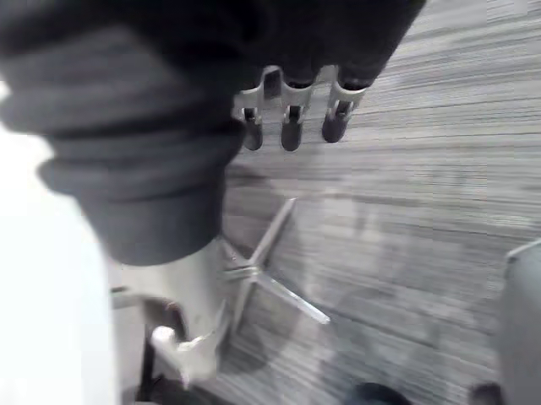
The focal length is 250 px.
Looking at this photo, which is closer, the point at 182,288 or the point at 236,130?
the point at 236,130

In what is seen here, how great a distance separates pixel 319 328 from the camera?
0.620 m

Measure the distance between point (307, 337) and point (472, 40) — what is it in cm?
72.6

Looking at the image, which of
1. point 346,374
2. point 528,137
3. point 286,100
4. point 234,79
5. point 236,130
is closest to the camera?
point 234,79

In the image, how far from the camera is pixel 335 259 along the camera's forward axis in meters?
0.615

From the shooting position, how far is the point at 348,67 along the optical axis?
0.082 meters

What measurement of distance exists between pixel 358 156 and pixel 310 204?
0.534ft

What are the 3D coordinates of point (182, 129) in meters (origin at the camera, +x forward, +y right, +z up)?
(0.069, -0.022, 0.022)

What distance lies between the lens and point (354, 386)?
1.851ft

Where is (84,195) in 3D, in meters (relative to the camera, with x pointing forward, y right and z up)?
(0.085, -0.059, 0.005)

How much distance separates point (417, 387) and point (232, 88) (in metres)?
0.648

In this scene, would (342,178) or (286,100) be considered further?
(342,178)

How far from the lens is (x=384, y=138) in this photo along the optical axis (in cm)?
57.2

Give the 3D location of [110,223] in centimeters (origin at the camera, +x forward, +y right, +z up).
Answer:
(9.6, -5.7, -0.4)

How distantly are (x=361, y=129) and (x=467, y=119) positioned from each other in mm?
197

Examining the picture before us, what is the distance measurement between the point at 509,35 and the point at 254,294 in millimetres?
793

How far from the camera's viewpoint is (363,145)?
598 mm

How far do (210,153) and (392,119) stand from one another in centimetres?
60.0

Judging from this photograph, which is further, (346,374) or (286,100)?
(346,374)

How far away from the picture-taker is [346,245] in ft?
1.979

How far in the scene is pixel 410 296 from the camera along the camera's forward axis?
1.704 ft

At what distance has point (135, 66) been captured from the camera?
0.177ft

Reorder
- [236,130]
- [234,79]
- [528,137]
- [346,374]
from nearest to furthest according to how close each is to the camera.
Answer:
1. [234,79]
2. [236,130]
3. [528,137]
4. [346,374]
